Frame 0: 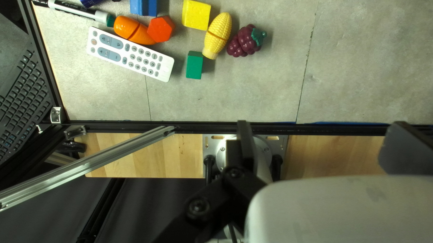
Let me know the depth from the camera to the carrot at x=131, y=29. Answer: 39.4 cm
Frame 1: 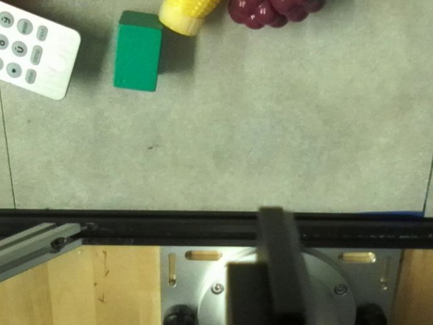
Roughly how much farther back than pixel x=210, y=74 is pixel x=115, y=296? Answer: 7.6 cm
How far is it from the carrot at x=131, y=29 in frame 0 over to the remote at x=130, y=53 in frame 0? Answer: 4.3 cm
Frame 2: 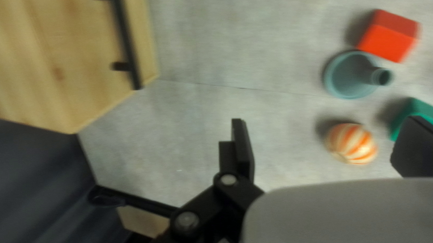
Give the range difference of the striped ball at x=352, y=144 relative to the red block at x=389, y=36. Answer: 5.2 cm
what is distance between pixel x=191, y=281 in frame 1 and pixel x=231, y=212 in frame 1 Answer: 6.8 cm
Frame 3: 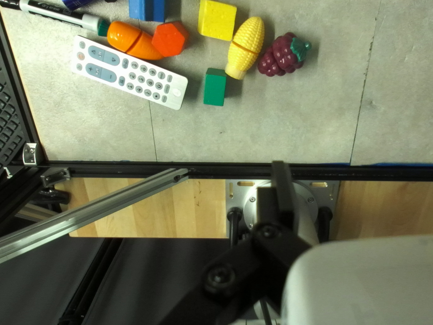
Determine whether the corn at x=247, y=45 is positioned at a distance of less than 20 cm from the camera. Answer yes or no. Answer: no
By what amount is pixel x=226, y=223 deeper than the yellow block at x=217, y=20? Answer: 18.4 cm
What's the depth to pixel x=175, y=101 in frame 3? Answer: 44.5 cm
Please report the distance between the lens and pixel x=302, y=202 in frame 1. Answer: 50.9 cm
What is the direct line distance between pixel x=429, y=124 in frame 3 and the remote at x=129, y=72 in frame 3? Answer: 43.5 cm
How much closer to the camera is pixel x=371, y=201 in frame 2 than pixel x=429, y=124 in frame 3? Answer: 37.8 cm
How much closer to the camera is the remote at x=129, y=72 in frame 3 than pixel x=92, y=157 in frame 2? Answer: 17.3 cm
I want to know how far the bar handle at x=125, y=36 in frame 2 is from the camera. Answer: 28.8 cm
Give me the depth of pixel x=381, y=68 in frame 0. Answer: 45.6 cm
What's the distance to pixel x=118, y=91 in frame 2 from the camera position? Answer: 33.0 cm
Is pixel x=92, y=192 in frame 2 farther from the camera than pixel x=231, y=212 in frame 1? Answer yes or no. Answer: yes
